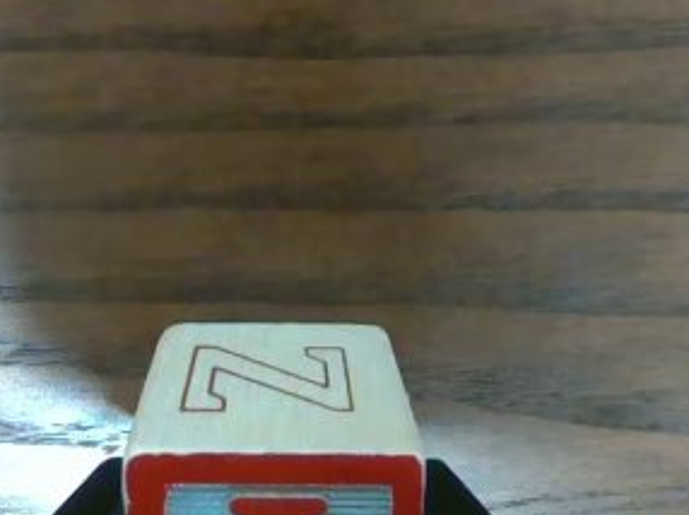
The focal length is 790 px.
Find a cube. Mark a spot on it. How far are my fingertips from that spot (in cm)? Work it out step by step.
Where the fingertips would meet: at (257, 501), depth ≈ 9.5 cm
Cube: at (273, 484), depth ≈ 7.6 cm
Ahead = object depth - fingertip depth = 7.6 - 9.5 = -1.9 cm
Right of the fingertips ≈ 0.2 cm
Down from the fingertips ≈ -0.8 cm
Distance = √(ahead² + right² + down²) = √((-1.9)² + 0.2² + (-0.8)²) = 2.1 cm
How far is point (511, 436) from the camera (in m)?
0.110
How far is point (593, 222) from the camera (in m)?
0.101
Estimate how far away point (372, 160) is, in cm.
9.9
